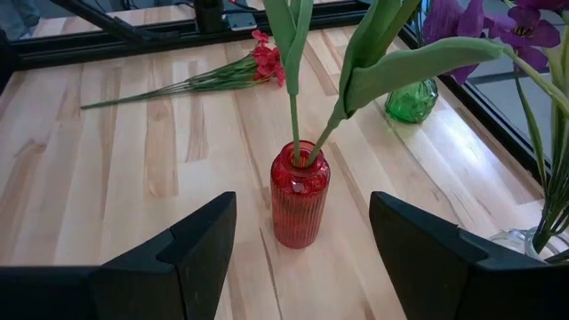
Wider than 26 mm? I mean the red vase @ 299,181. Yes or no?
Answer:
yes
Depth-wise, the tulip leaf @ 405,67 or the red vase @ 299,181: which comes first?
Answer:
the tulip leaf
